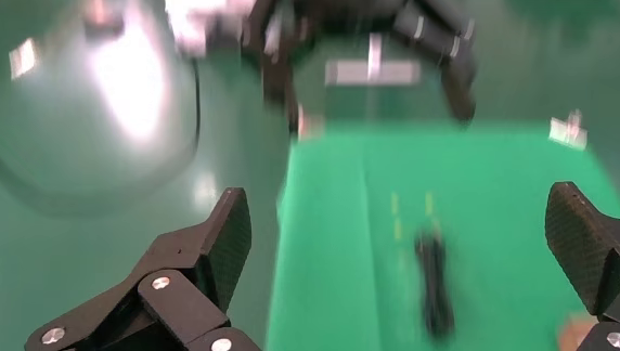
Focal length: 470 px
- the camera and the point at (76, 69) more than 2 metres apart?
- no
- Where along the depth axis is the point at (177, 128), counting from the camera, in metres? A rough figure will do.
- About 0.94 metres.
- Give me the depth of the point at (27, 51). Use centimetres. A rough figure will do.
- Its depth is about 118 centimetres.
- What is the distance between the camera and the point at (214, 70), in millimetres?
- Close to 1102 millimetres.
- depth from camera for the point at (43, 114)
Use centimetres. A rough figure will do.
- 98 centimetres.
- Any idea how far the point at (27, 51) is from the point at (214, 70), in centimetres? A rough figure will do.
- That's roughly 45 centimetres.
